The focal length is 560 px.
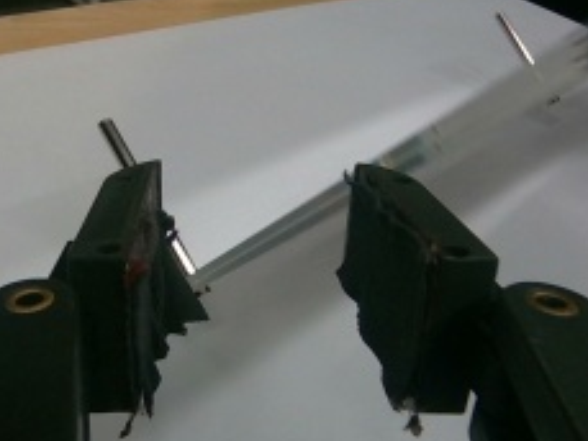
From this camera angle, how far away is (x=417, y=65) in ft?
1.36

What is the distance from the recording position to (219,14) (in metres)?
0.45

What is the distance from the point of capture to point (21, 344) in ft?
0.20

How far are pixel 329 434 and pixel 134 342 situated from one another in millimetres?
118

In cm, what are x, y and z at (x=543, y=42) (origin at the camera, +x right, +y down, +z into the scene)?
(21.6, -15.8, 52.2)

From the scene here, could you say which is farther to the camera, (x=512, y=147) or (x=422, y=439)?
(x=512, y=147)

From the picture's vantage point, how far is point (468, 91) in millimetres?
403

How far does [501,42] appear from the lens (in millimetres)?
499

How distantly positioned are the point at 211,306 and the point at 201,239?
0.03 m

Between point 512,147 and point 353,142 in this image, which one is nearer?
point 353,142

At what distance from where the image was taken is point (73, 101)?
10.76 inches

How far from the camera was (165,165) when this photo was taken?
0.26m

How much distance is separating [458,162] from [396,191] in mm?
240

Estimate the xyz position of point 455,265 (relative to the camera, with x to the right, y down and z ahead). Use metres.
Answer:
(0.021, 0.006, 0.077)

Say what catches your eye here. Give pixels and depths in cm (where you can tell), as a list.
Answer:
- thin metal pin (114, 139): 25.6 cm
- long clear strip (432, 137)

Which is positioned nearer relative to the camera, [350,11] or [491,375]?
[491,375]

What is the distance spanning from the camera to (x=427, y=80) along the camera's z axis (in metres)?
0.40

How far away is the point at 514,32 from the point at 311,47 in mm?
226
